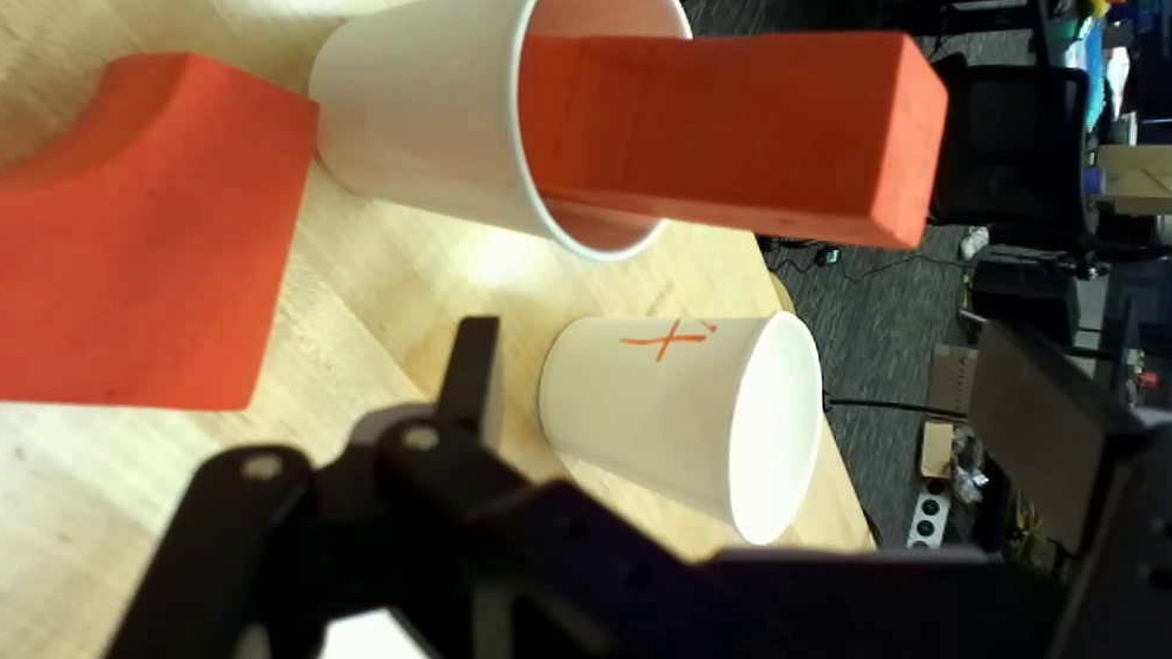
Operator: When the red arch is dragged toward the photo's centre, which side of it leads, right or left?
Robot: Right
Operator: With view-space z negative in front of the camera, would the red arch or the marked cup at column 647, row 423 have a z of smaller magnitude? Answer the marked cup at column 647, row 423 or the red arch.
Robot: The red arch
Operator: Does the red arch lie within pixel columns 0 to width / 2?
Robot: Yes
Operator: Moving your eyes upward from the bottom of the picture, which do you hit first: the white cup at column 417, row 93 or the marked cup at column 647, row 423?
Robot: The marked cup
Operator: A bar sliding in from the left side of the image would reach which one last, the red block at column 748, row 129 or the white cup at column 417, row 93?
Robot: The red block
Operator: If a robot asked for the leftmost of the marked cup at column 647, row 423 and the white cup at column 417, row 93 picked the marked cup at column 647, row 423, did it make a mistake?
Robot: Yes
